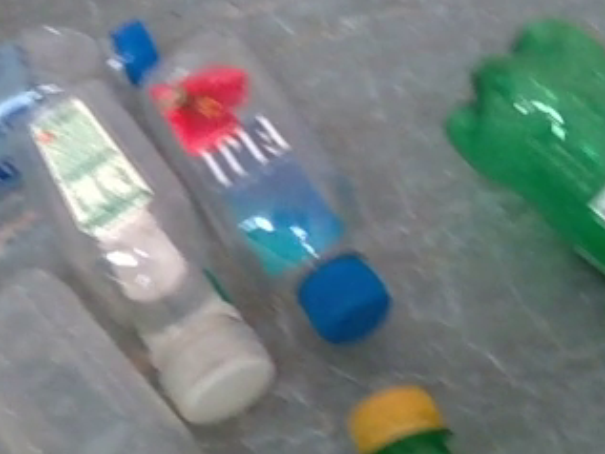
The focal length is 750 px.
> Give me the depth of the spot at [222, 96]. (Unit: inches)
12.8 in.
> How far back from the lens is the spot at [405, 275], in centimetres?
32.5 cm.
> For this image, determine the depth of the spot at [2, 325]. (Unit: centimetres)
27.1 cm.
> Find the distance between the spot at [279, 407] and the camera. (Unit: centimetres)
29.9 cm.
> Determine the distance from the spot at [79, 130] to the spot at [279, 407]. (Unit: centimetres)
14.6 cm.
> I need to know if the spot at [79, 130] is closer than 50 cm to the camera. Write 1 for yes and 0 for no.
1
